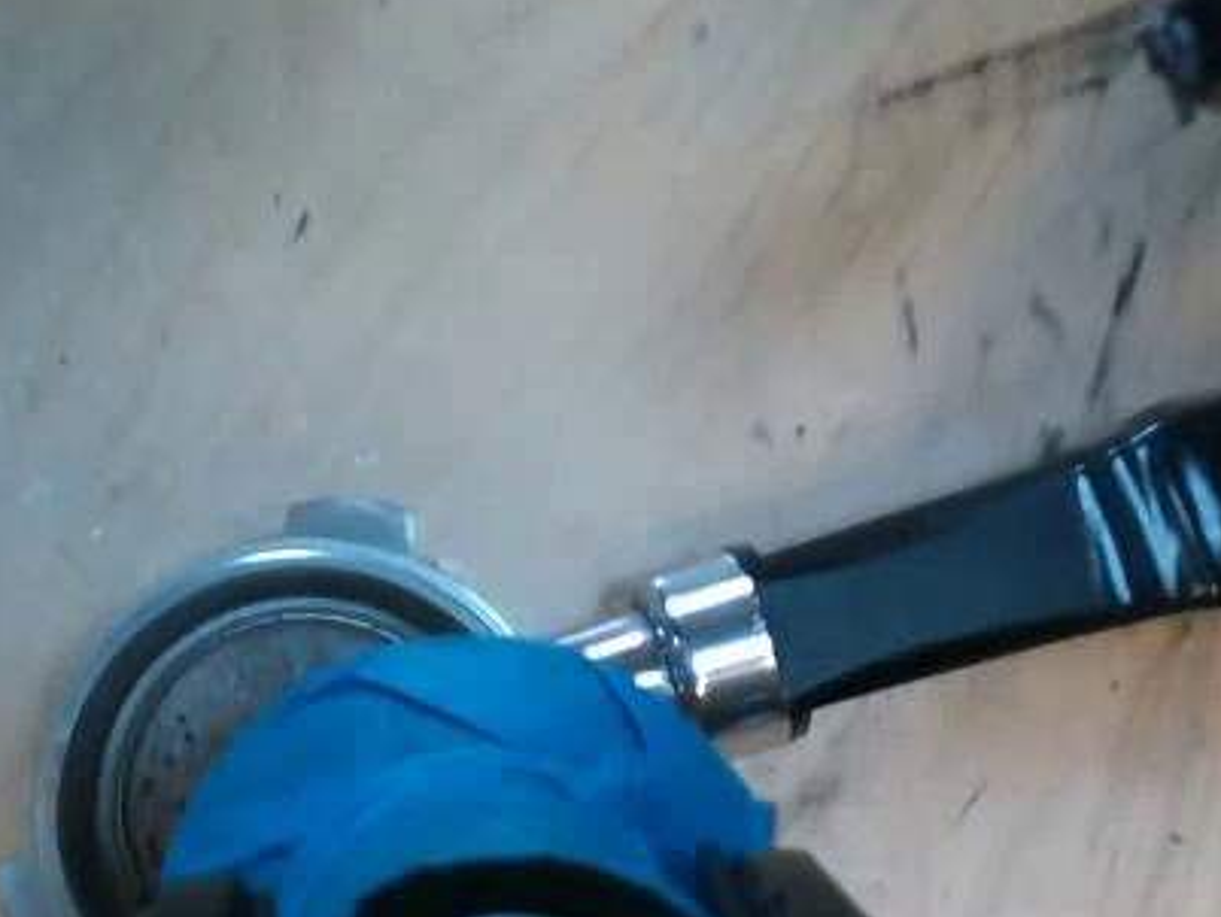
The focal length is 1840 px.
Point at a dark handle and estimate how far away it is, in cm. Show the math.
Pixel: (1176, 514)
Edge pixels: (1016, 477), (1058, 638)
Size in pixels = sqrt((1058 - 1016)^2 + (638 - 477)^2) = 166 px
Actual size: about 2.1 cm
Distance = focal length * actual size / size in pixels = 1840 * 2.1 / 166 = 23.3 cm
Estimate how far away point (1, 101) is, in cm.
24.3
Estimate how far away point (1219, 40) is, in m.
0.144
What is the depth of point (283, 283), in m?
0.245
